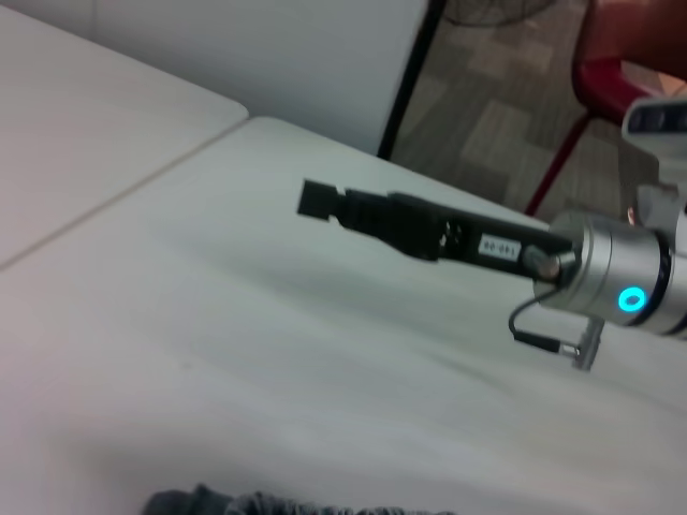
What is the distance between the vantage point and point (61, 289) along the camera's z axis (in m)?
0.439

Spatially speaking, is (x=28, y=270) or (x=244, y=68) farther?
(x=244, y=68)

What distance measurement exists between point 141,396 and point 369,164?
0.407 metres

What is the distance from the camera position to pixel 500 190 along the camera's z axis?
2.290 metres

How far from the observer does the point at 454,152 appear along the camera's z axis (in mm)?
2470

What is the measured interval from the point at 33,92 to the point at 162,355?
0.381 metres

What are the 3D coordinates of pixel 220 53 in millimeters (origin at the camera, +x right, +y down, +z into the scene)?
(-142, -255, 807)

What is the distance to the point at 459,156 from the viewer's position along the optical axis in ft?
8.049

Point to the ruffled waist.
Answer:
(279, 502)

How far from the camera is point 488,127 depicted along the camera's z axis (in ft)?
9.102

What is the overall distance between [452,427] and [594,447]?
0.100m

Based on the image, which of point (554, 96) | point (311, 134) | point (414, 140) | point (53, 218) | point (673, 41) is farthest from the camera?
point (554, 96)

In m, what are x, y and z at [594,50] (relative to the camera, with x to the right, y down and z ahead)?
(0.558, -0.455, 1.431)

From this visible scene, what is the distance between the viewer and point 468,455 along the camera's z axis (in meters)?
0.409

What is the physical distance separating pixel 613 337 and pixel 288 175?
0.332 m

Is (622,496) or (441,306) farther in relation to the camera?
(441,306)

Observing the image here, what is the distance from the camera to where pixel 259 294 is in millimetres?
486

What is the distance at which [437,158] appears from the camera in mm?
2385
